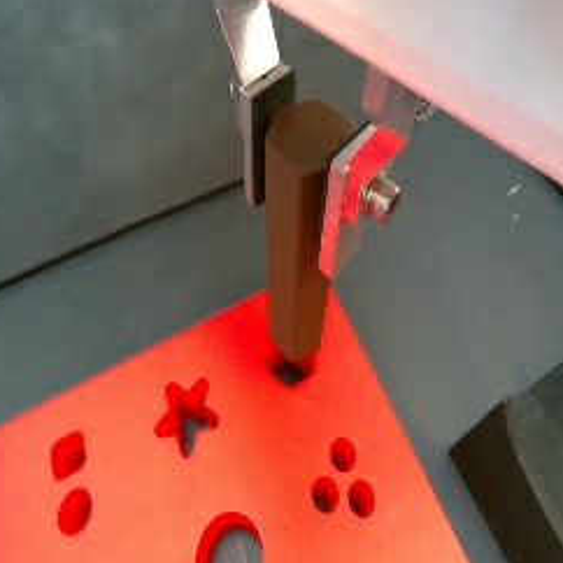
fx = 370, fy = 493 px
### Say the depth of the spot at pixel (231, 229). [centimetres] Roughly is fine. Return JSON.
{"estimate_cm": 34}

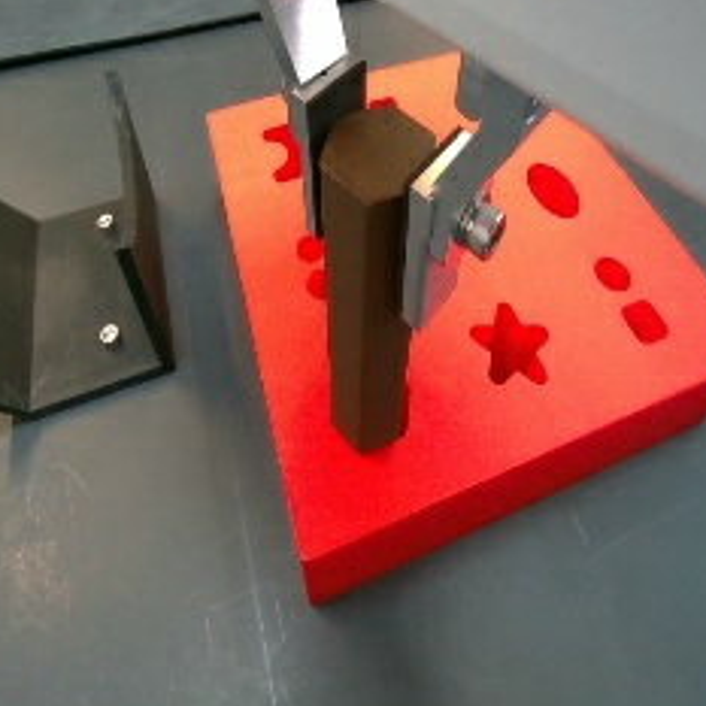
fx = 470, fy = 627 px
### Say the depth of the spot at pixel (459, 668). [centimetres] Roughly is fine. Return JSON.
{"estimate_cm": 20}

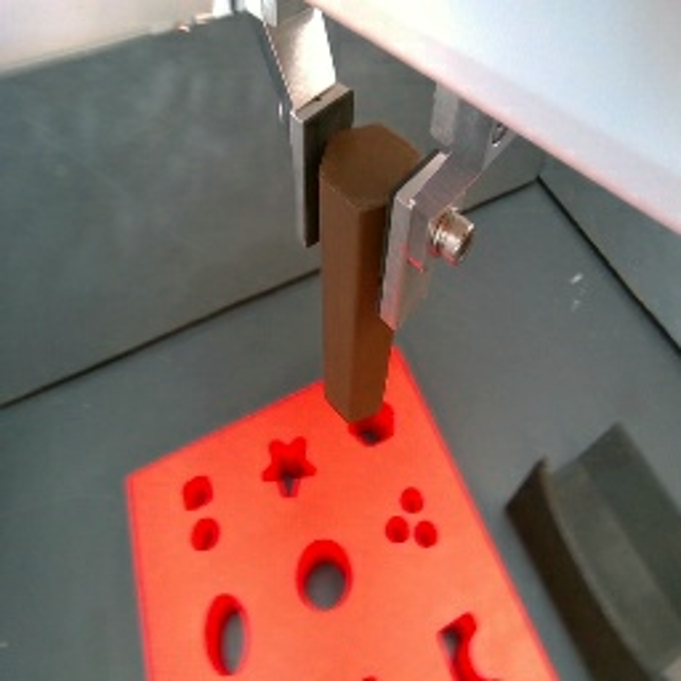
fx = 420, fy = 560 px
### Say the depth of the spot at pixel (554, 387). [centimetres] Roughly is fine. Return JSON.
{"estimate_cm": 40}

